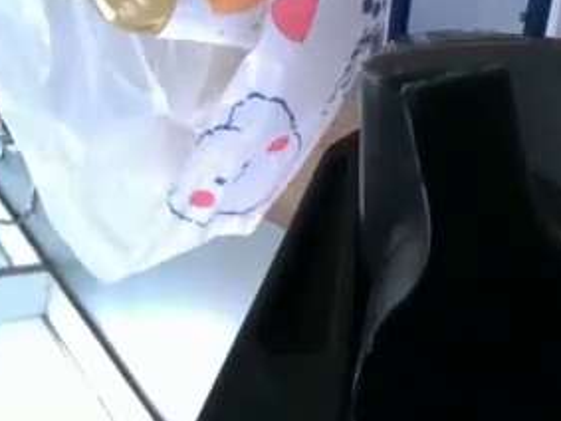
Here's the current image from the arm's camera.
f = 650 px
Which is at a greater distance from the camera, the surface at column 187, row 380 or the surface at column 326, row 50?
surface at column 187, row 380
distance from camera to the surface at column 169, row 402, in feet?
7.6
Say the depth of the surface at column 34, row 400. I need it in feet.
9.8
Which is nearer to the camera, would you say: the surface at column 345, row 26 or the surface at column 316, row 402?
surface at column 316, row 402
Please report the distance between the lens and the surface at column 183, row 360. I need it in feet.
7.4
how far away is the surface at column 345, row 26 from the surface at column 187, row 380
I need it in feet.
6.7
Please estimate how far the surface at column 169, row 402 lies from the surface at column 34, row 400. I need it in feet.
3.1
